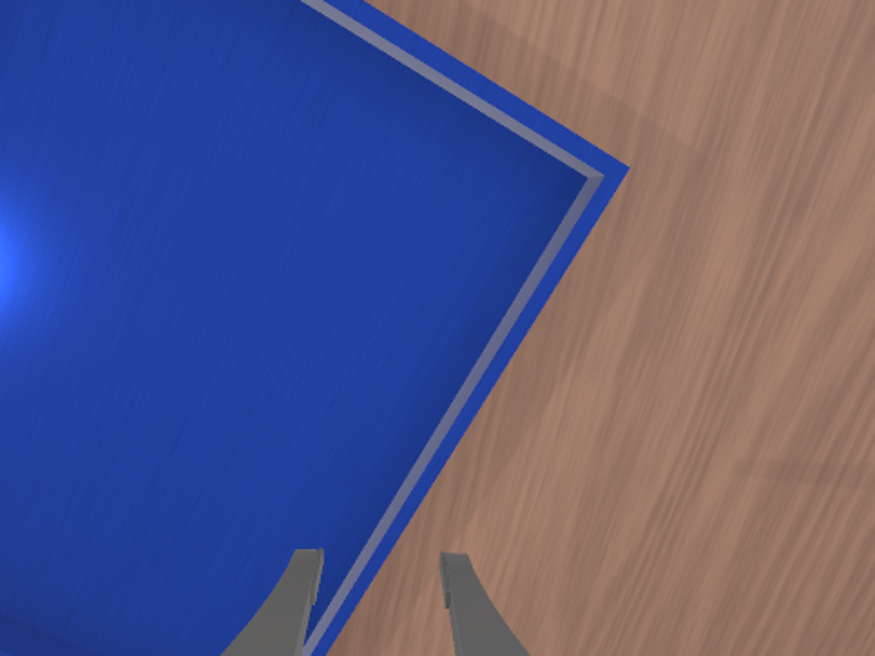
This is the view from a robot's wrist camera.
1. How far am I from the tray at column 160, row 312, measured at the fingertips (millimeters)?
114 mm.
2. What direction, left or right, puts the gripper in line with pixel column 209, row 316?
Left.
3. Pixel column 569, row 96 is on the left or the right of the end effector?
Right.
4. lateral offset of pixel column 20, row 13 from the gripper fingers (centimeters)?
10.1 cm left.
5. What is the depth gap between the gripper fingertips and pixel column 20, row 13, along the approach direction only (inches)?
2.9 in.
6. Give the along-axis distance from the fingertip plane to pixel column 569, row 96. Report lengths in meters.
0.079 m.
